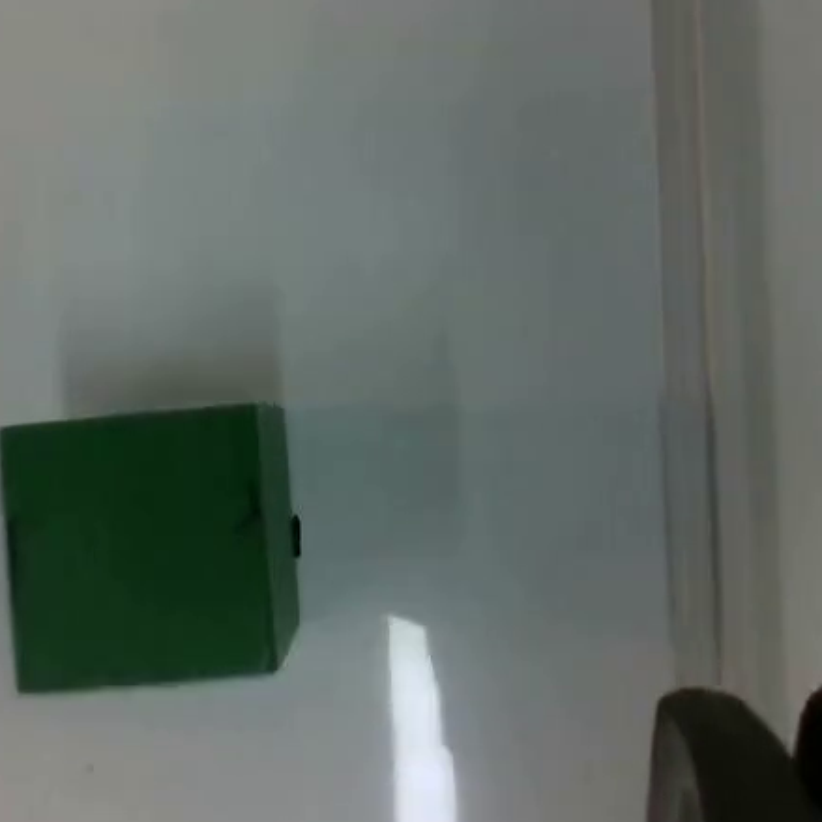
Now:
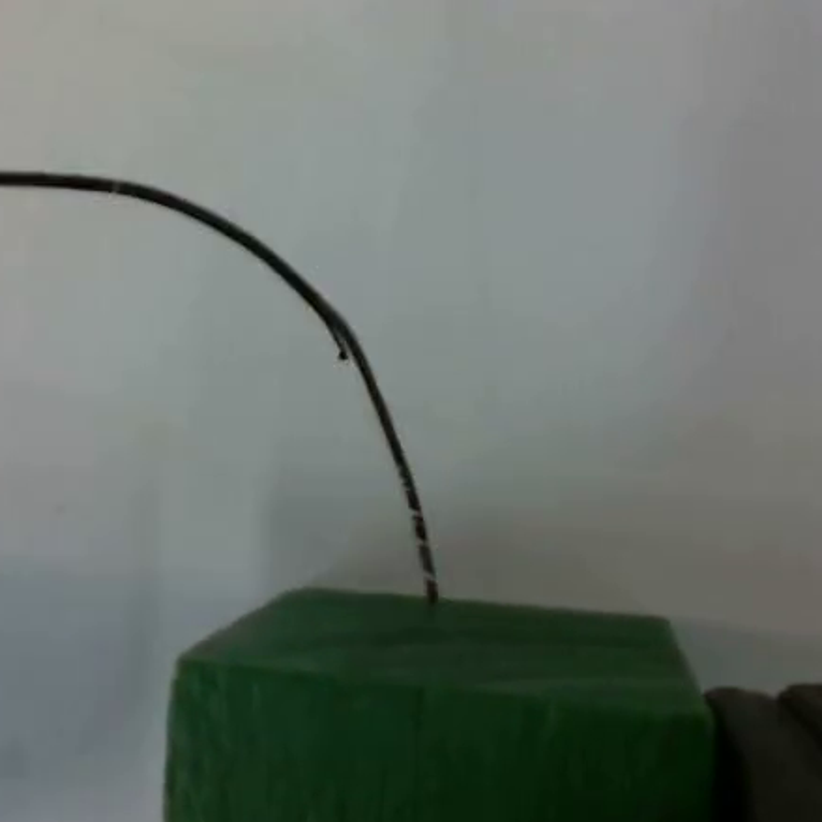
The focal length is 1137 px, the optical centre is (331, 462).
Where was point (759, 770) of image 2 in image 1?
on the gripper
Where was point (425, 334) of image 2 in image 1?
out of view
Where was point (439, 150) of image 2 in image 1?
out of view
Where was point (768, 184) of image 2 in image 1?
out of view
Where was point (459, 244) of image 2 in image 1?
out of view
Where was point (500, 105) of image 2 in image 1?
out of view
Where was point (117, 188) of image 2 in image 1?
out of view
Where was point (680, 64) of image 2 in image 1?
out of view
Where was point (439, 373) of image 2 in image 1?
out of view
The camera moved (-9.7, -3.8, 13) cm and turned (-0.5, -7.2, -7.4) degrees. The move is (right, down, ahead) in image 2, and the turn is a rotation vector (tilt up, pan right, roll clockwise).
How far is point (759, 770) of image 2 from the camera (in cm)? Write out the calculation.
In image 1: it moves with the camera, so can't triangulate
Estimated depth ≈ 9.8 cm
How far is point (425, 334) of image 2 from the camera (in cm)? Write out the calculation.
In image 1: out of view, so can't triangulate
Estimated depth ≈ 15.7 cm
